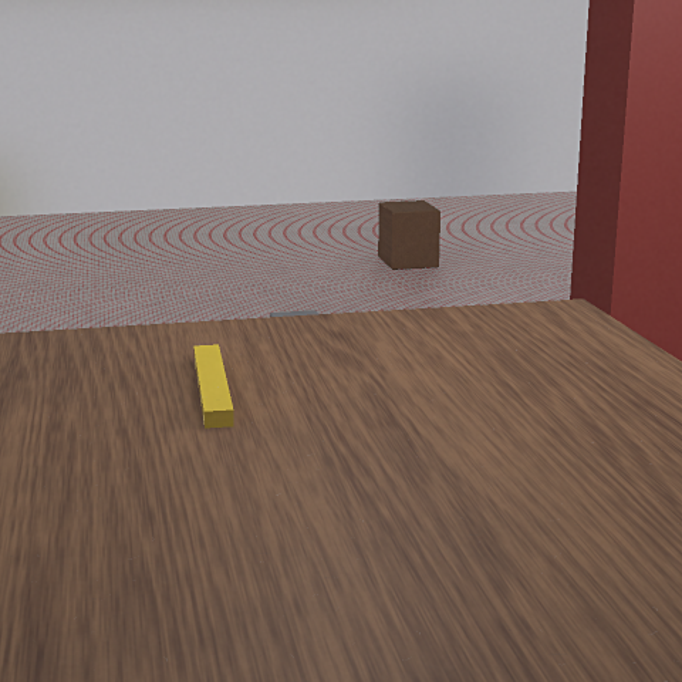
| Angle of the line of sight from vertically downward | 72° |
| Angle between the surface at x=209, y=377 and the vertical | 90° |
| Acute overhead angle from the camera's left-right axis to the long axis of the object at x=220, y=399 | 80° |
